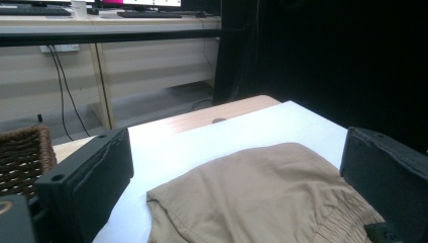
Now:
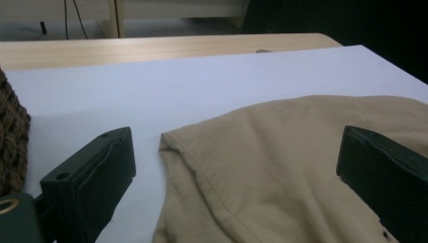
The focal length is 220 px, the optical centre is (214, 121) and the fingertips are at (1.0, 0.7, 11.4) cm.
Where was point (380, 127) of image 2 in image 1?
[278, 163]
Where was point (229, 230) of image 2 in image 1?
[186, 237]
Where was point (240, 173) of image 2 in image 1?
[193, 206]
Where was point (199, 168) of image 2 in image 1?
[168, 207]
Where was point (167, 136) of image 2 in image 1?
[150, 192]
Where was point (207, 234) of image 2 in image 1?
[175, 241]
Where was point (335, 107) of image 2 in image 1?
[257, 155]
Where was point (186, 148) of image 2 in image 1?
[160, 197]
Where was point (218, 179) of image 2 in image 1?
[180, 212]
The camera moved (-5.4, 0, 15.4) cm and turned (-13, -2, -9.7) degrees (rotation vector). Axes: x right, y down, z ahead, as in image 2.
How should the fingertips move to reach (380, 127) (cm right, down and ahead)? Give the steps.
Same point in image 1: (278, 163)
Lens distortion: small
With the camera's turn undone = (278, 163) rotated by (13, 2, 9.7) degrees = (281, 124)
Shift in x = 281 - 380 = -99 px
Pixels from centre = 281 - 214 = 67 px
Depth = (focal length * move right - pixels from centre * move ahead) / shift = (220 * (-5.4) - 67 * 15.4) / (-99) = (-1188 - 1031.8) / (-99) = -2219.8 / (-99) = 22.4 cm
Right of the camera ~ 17.1 cm
Down from the camera ~ 0.6 cm
Offset = (right, down, depth) - fingertips = (17.1, 0.6, 22.4) - (1.0, 0.7, 11.4) = (16.1, -0.1, 11.0) cm
Between the fingers? no
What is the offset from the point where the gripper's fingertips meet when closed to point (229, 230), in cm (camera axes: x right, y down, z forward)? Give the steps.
Same point in image 1: (186, 237)
Lens distortion: small
With the camera's turn undone = (186, 237) rotated by (13, 2, 9.7) degrees = (182, 174)
Shift in y = 174 - 230 = -56 px
Pixels from centre = 174 - 121 = 53 px
Depth = (focal length * move down - pixels from centre * move ahead) / shift = (220 * 0 - 53 * 15.4) / (-56) = (0 - 816.2) / (-56) = -816.2 / (-56) = 14.6 cm
Right of the camera = (x - centre x) * depth / focal length = (229 - 214) * 14.6 / 220 = 1.0 cm
Down from the camera = (y - centre y) * depth / focal length = (230 - 121) * 14.6 / 220 = 7.2 cm
Offset = (right, down, depth) - fingertips = (1.0, 7.2, 14.6) - (1.0, 0.7, 11.4) = (0.0, 6.5, 3.2) cm
Between the fingers? no
